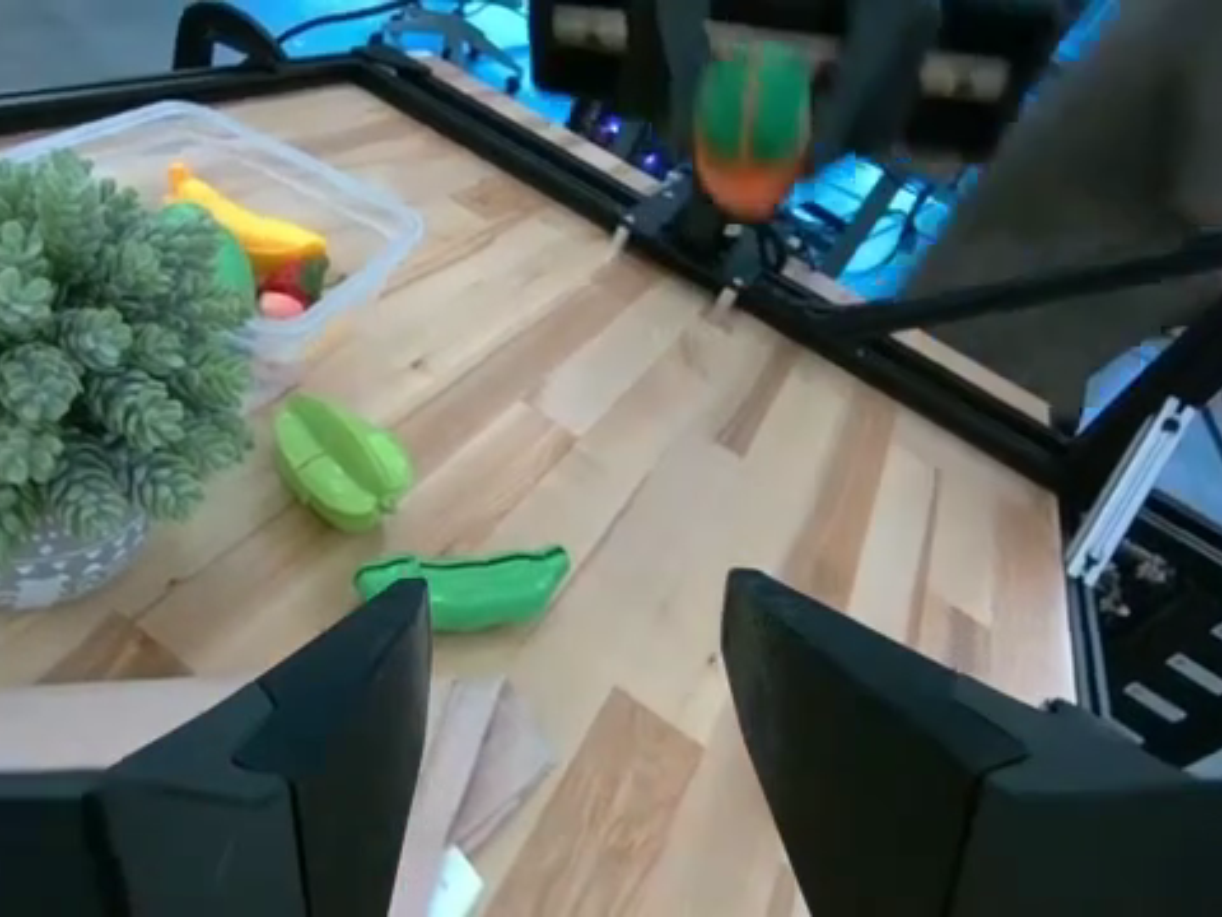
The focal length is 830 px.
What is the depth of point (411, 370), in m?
0.48
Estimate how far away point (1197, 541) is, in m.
0.64
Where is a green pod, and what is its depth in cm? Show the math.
Location: (492, 589)
Edges: (461, 560), (465, 631)
Apparent size = √((465 − 461)² + (631 − 560)²) = 71 px
Physical size ≈ 2.9 cm
Distance = focal length × physical size / apparent size = 830 × 2.9 / 71 = 33.9 cm
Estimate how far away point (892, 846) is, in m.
0.07
